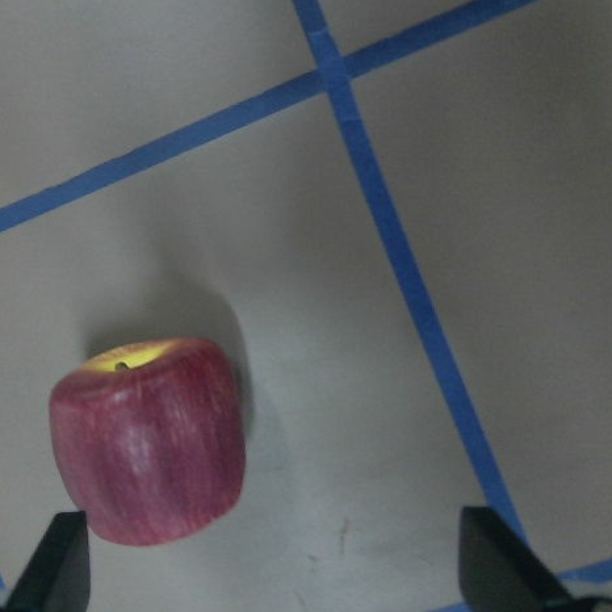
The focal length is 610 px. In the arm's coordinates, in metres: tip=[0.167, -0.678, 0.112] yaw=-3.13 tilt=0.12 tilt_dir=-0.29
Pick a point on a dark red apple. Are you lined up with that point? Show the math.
Dark red apple: at (145, 419)
Going straight down, the gripper lands at: (282, 414)
Offset right in the picture ≈ -0.046 m
Offset up in the picture ≈ 0.015 m
Picture right, in the arm's axes = (cos(yaw), sin(yaw)) = (cos(-3.13), sin(-3.13)) = (-1.000, -0.012)
Picture up, in the arm's axes = (-sin(yaw), cos(yaw)) = (0.012, -1.000)
Move = offset right · picture right + offset up · picture up = -0.046 · (-1.000, -0.012) + 0.015 · (0.012, -1.000) = (0.046, -0.014) m
Goal = tip + move = (0.167, -0.678) + (0.046, -0.014) = (0.213, -0.692) m
Distance to move = √(0.046² + (-0.014)²) = 0.048 m
Lined up (within 0.02 m)? 0.048 ≥ 0.02, so no
